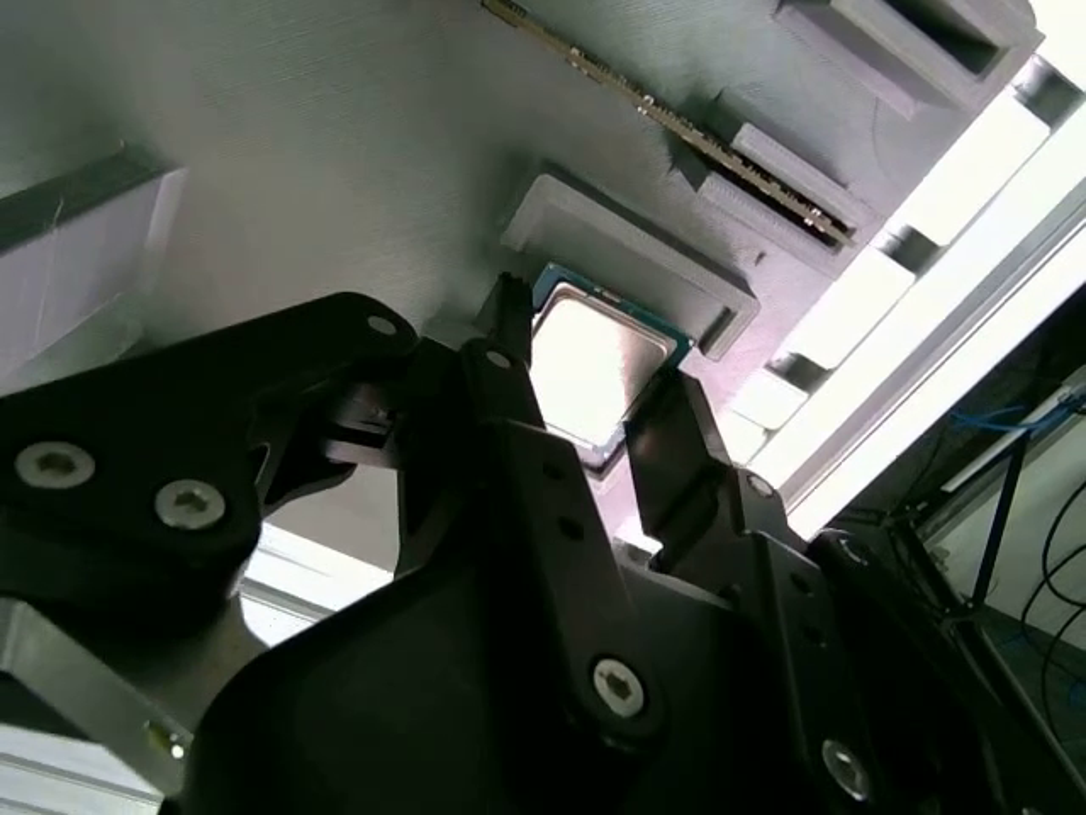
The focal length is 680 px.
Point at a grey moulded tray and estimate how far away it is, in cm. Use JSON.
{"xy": [567, 224], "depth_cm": 14.3}
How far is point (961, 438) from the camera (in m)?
1.179
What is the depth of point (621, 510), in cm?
20.0
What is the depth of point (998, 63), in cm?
11.2
